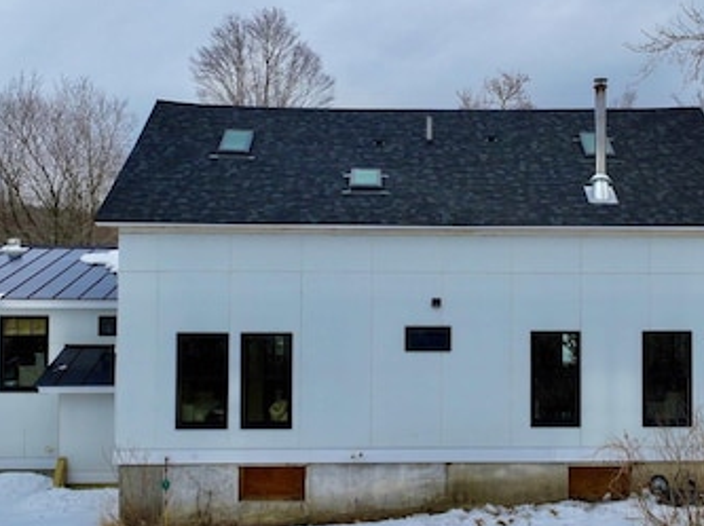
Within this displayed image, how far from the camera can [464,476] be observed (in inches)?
395

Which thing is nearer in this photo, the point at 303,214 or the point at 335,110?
the point at 303,214

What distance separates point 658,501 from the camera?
9.19 meters

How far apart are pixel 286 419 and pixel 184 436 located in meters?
1.40

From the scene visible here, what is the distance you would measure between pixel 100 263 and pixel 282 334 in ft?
21.7

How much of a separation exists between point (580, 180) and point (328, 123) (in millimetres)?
4635

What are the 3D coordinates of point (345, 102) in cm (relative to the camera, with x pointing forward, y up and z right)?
(3400, 755, -20)

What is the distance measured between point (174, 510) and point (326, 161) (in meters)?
5.64

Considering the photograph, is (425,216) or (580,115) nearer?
(425,216)

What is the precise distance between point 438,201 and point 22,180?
2533 centimetres

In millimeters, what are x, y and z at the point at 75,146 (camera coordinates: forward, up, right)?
(31372, 4831, -11315)

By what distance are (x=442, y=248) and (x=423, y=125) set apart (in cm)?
349

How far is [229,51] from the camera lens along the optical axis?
34.4 meters

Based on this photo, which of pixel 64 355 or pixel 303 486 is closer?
pixel 303 486

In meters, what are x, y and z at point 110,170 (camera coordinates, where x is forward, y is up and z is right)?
(31.61, 3.92, -9.96)

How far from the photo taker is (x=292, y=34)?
3449 centimetres

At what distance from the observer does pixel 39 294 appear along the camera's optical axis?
13.6m

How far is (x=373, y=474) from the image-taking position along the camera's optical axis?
10144 mm

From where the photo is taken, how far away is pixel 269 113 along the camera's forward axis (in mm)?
13287

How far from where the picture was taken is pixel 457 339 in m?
10.0

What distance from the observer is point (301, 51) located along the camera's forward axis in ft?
113
